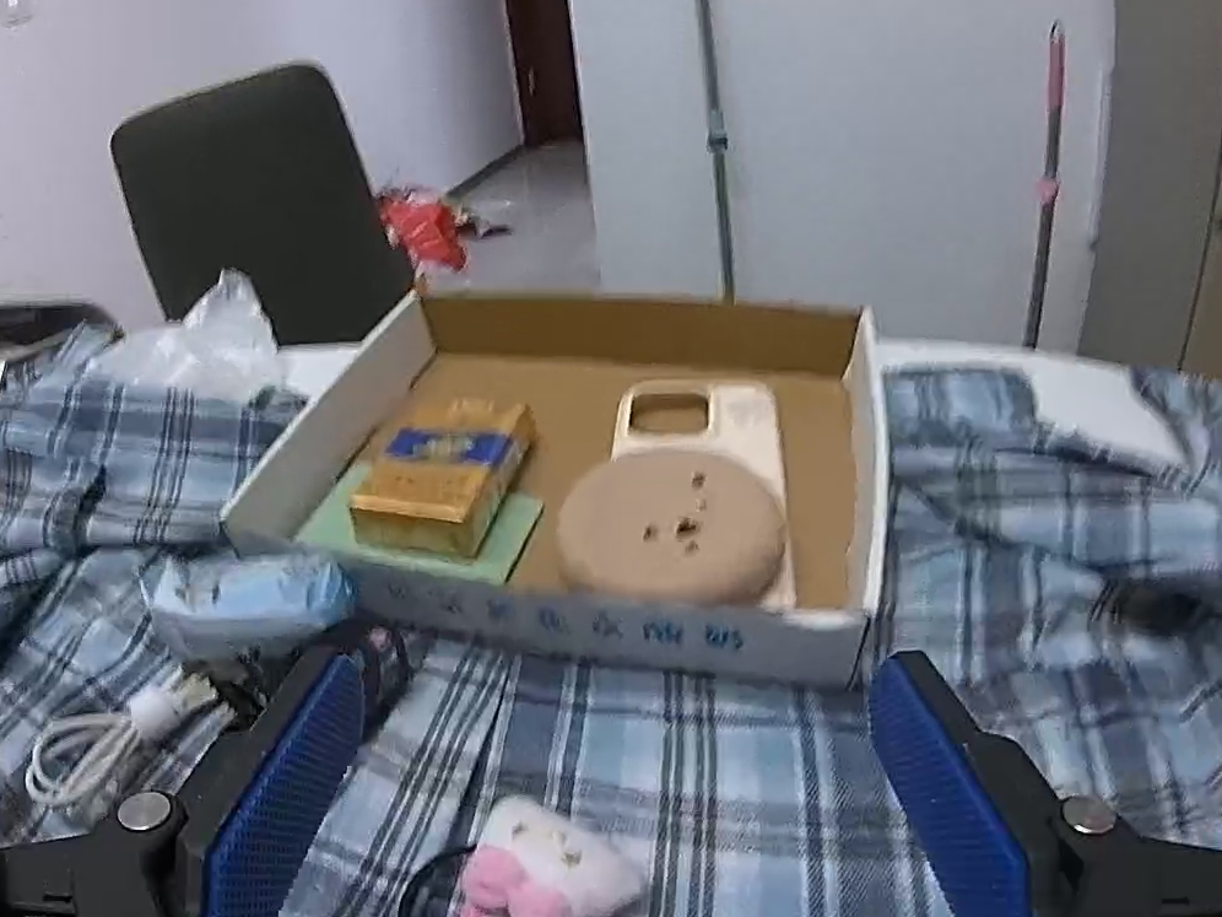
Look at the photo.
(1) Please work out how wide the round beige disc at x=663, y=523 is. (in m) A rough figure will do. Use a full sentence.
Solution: To grasp the round beige disc at x=663, y=523, the gripper must open about 0.08 metres.
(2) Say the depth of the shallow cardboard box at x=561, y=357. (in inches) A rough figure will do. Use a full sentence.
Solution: From the viewpoint of this photo, the shallow cardboard box at x=561, y=357 is 16 inches away.
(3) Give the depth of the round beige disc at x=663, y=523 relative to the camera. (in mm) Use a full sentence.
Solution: In this image, the depth of the round beige disc at x=663, y=523 is roughly 260 millimetres.
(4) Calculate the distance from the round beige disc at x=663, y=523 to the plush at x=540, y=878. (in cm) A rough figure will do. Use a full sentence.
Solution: In the real scene, the round beige disc at x=663, y=523 and the plush at x=540, y=878 are separated by 13 centimetres, point to point.
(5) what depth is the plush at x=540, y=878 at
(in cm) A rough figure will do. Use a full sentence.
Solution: Along the camera's viewing axis, the plush at x=540, y=878 is 16 centimetres out.
